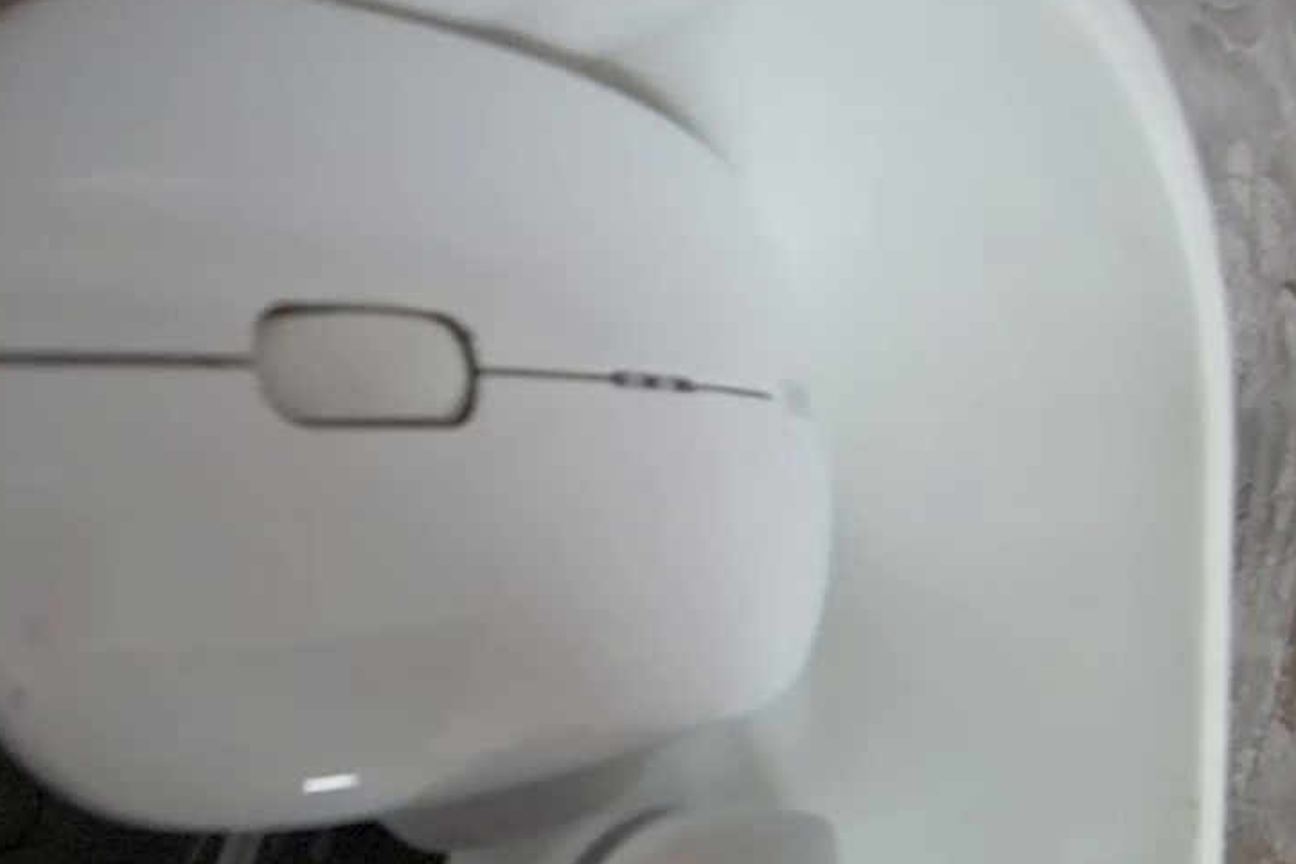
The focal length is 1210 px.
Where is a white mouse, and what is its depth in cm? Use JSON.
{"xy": [342, 446], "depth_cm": 8.2}
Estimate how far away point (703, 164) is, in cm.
11.4
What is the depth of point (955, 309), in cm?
12.9
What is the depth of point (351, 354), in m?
0.083
